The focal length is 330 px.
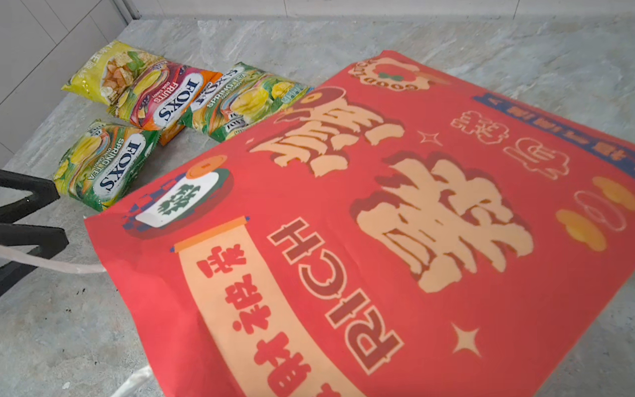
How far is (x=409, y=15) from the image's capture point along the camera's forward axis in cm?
53.8

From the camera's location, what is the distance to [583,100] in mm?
387

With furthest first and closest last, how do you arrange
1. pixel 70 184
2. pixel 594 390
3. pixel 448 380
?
pixel 70 184 → pixel 594 390 → pixel 448 380

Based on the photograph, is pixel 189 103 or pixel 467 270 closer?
pixel 467 270

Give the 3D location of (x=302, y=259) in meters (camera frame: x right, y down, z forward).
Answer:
(-0.007, 0.023, 0.131)

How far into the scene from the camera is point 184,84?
50.9 cm

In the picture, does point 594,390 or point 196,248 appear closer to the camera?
point 196,248

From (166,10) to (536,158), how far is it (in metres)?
0.77

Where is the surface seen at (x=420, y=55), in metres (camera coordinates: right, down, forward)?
(0.123, -0.162, 0.471)

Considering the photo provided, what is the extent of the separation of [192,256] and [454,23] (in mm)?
479

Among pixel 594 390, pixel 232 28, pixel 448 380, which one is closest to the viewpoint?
pixel 448 380

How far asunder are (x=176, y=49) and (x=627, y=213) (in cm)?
66.5

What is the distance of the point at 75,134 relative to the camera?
55.2 cm

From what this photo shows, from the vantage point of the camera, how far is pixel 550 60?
0.42 meters

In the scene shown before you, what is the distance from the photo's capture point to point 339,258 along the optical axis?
0.433 feet

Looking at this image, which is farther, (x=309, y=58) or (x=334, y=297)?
(x=309, y=58)

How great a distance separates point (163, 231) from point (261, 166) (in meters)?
0.06

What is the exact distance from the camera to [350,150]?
18.4 cm

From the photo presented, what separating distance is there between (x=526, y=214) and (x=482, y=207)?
1.7 centimetres

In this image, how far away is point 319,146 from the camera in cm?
18.7

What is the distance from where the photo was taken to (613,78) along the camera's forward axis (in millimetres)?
395

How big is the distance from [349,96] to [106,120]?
0.51 m

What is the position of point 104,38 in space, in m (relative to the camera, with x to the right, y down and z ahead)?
(-0.486, -0.336, 0.742)
